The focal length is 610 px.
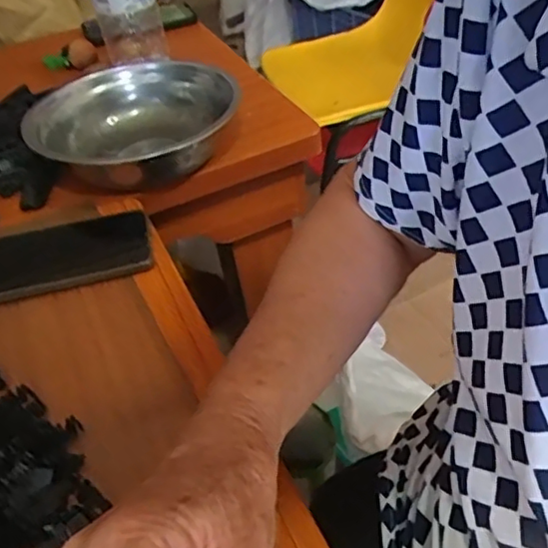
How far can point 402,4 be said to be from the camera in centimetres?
124.3

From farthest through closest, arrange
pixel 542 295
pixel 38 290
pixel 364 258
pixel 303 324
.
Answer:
pixel 38 290 > pixel 364 258 > pixel 303 324 > pixel 542 295

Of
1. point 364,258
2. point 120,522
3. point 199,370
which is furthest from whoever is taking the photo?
point 199,370

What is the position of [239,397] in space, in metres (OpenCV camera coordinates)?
(-0.015, 0.055, 0.274)

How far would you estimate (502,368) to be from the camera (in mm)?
271

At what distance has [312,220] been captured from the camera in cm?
37.7

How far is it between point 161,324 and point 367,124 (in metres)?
0.737

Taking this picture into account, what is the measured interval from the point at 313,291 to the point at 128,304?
0.199 m

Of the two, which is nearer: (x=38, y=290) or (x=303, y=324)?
(x=303, y=324)

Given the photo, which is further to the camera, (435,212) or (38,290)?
(38,290)

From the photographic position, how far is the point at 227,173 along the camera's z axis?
0.620 metres

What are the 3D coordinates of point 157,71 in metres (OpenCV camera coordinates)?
(-0.125, -0.219, 0.661)

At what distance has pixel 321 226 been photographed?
1.214 ft

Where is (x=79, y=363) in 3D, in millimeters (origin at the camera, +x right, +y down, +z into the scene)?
(-137, 63, 444)

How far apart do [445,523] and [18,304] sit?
1.136ft

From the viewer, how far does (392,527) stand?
389 mm

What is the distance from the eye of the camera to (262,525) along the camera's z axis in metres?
0.228

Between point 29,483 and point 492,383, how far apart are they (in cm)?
25.4

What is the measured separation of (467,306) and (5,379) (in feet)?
1.025

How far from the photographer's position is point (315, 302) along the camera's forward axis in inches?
13.00

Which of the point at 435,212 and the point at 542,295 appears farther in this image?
the point at 435,212

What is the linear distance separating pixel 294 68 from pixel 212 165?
0.701 metres

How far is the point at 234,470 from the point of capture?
0.235 m
